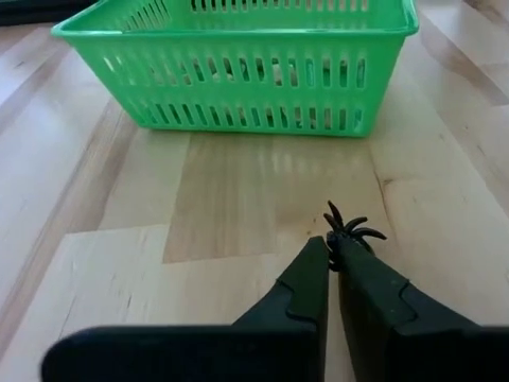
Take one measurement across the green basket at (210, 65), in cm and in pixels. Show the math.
Actual span ≈ 13.2 cm
Edge pixels: (91, 68), (391, 68)
Apparent span = 391 - 91 = 300 px
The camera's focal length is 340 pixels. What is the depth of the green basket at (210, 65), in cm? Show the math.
Distance = focal length * actual span / apparent span = 340 * 13.2 / 300 = 15.0 cm
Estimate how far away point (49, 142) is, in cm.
18.6
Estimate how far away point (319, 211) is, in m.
0.140
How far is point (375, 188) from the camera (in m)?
0.148
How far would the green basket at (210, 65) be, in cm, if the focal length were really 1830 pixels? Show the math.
Distance = focal length * actual span / apparent span = 1830 * 13.2 / 300 = 80.5 cm
